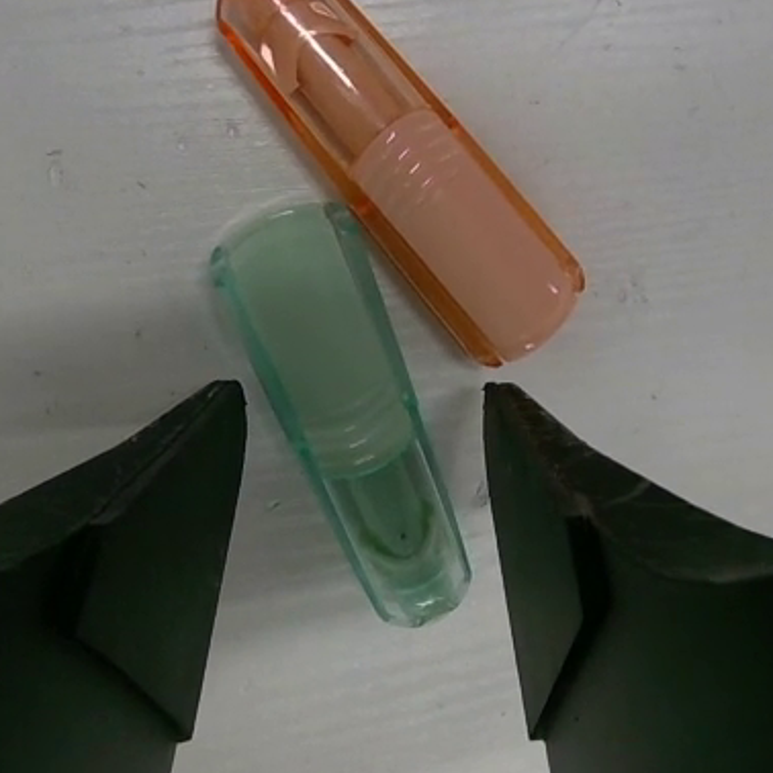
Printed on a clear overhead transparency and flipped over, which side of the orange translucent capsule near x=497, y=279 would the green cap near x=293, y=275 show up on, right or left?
right
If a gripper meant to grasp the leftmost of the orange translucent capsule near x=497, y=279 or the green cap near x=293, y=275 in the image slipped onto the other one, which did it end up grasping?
the orange translucent capsule
